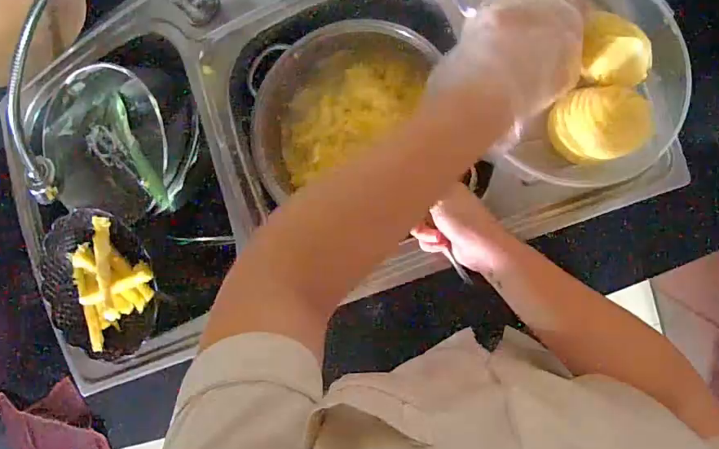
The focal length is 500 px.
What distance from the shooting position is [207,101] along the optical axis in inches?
23.35

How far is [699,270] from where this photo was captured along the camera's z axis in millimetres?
996

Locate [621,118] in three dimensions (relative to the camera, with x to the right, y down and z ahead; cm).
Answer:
(21.1, -9.1, 36.6)

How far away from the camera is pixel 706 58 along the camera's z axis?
1.525 feet

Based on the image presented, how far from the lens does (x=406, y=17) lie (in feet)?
1.845

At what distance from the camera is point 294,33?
58.7 cm

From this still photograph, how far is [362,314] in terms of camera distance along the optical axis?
1.708 ft

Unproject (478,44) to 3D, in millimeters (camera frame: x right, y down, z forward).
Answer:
(82, -132, 343)

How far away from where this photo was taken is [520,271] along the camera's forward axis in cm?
45.2

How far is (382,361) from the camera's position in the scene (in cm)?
51.6

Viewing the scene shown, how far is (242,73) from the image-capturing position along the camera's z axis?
0.610 meters
